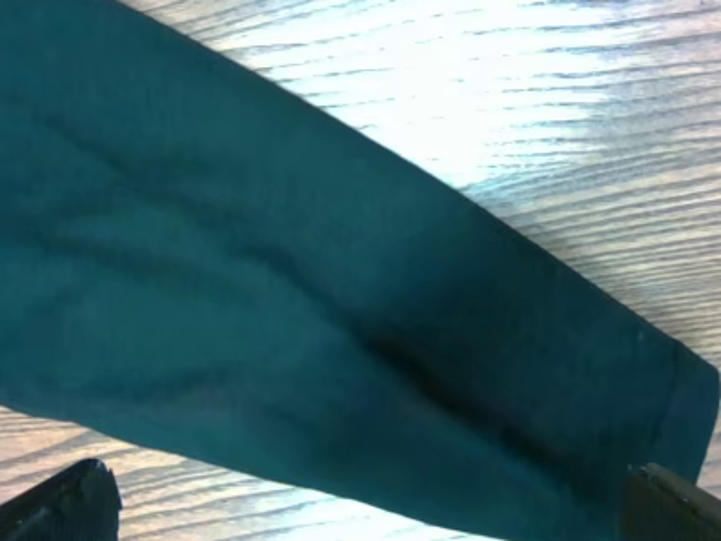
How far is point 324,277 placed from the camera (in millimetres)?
254

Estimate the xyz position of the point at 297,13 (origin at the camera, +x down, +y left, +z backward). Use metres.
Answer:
(-0.104, 0.025, -0.240)

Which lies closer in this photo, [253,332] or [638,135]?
[638,135]

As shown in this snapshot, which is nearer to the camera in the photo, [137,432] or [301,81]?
[301,81]

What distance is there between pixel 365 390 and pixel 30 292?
0.163 m

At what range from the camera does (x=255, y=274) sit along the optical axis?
259mm

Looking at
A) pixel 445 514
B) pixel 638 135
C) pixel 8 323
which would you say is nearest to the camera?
pixel 638 135

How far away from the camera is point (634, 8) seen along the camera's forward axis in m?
0.221

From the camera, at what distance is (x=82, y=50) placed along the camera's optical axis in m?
0.254

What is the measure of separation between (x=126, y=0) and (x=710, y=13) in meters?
0.232

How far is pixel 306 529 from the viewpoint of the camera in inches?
10.91

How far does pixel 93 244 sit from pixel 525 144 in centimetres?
19.3

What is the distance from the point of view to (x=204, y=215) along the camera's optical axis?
0.258m

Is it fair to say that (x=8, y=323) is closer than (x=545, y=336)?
No

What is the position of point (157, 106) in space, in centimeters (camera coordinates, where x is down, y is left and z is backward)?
(-7.0, 8.7, -25.3)

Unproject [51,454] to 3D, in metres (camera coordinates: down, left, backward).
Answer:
(0.091, 0.153, -0.291)

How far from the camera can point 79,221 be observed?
0.267m

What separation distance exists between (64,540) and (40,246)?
22.5 centimetres

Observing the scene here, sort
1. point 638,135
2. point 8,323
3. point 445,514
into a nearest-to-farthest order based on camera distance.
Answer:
point 638,135 < point 445,514 < point 8,323

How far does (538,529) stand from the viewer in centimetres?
25.0

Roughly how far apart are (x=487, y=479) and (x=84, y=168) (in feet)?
0.729

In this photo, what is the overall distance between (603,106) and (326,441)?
18.0 centimetres

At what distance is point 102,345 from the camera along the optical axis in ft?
0.896
